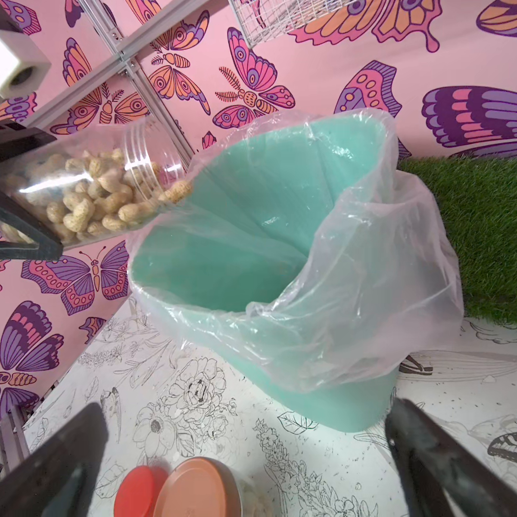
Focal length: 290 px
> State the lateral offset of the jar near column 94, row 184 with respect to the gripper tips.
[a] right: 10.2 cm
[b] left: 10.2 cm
b
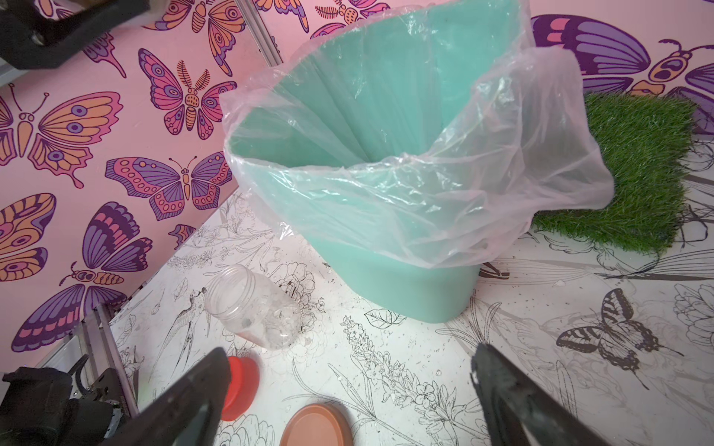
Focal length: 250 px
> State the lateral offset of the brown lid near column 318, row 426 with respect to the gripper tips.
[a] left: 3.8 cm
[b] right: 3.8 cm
a
